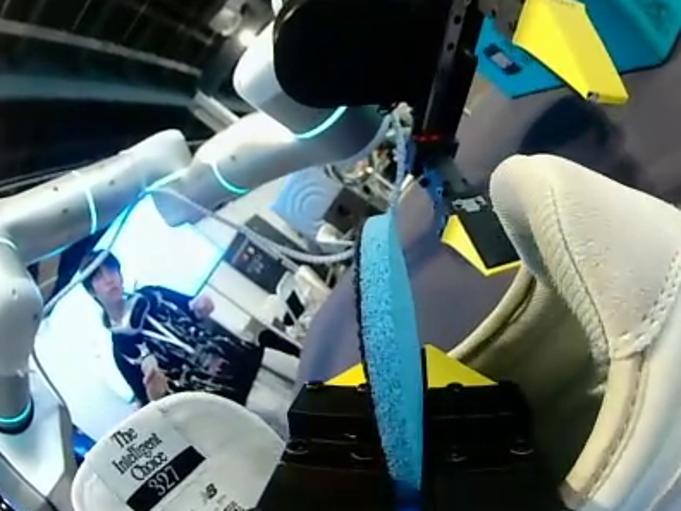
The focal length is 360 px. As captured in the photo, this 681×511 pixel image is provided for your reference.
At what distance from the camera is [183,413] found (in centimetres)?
10.7

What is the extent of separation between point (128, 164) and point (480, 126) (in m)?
0.619

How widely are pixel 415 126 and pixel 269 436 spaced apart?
172 mm

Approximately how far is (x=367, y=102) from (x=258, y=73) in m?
0.160

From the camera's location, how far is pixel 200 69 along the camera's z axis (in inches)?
224.86

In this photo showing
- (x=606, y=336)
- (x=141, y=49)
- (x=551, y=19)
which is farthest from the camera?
(x=141, y=49)

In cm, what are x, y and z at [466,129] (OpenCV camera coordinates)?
(24.6, -24.8, 65.3)

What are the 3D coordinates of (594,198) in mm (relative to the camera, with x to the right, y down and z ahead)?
(44, -9, 52)

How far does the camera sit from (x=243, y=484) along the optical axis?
0.352ft

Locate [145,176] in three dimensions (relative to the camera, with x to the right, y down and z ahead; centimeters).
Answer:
(-33.6, -12.0, 53.9)

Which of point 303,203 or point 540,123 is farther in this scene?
point 303,203

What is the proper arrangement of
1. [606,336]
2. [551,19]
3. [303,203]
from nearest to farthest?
[606,336] → [551,19] → [303,203]

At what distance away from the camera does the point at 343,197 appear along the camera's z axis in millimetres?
2666

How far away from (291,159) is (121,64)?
545.4 cm

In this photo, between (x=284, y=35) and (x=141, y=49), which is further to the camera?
(x=141, y=49)

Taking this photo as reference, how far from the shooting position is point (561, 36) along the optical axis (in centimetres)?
7.3

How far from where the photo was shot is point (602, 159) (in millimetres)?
215

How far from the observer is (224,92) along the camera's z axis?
6041 millimetres

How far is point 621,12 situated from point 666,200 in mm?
171

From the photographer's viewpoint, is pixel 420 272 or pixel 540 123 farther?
pixel 420 272

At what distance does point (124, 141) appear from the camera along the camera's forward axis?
5025 mm

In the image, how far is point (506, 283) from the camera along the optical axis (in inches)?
10.17

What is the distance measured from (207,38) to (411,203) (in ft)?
20.351
